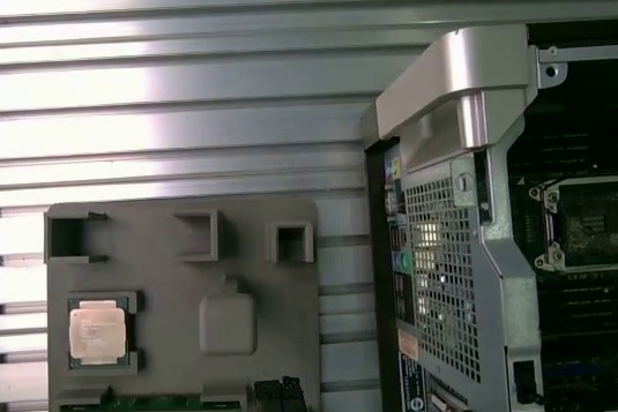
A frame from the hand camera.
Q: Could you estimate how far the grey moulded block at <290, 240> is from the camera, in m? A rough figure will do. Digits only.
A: 0.36
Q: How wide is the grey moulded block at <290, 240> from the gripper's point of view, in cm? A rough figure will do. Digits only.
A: 3
